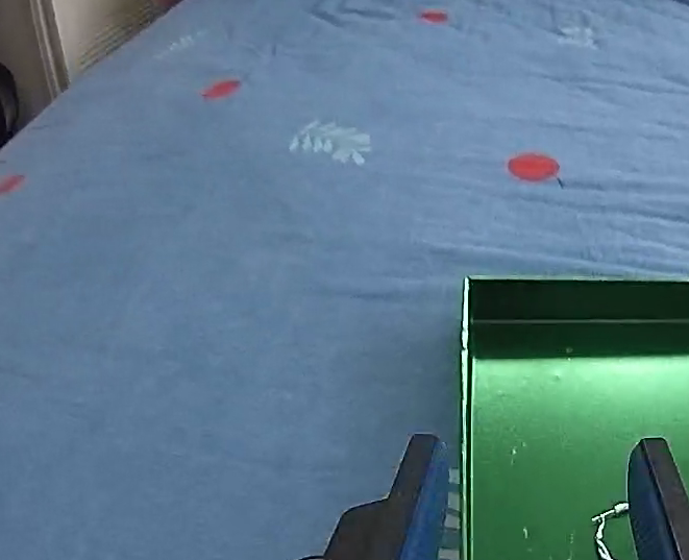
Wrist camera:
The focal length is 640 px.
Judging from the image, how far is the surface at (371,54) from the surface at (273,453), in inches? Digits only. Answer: 21.8
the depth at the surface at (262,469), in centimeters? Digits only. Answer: 32.2
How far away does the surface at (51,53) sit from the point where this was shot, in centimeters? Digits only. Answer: 123.1
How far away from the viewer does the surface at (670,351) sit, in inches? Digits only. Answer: 13.2
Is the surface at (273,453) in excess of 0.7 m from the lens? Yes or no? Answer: no
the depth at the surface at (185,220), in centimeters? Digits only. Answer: 51.3
